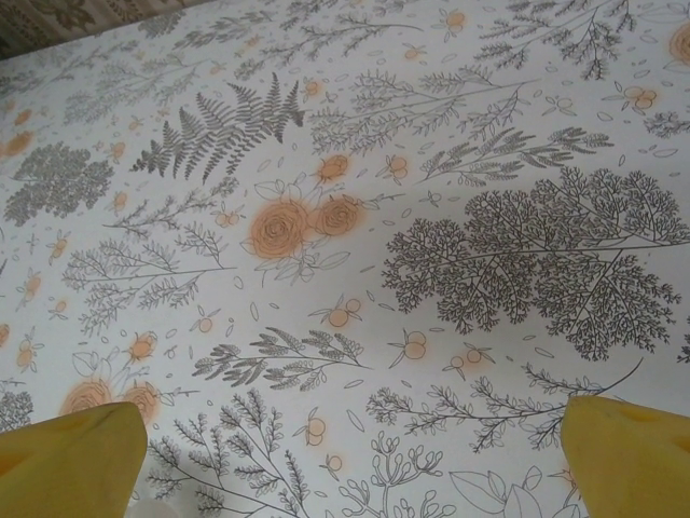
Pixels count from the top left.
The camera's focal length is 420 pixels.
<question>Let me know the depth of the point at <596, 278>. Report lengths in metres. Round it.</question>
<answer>0.21 m.</answer>
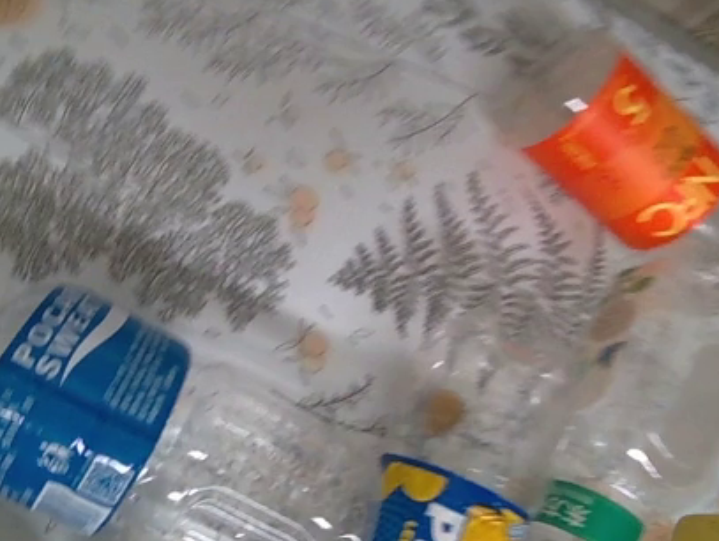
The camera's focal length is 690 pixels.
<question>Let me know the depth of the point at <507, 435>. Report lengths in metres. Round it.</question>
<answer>0.30 m.</answer>
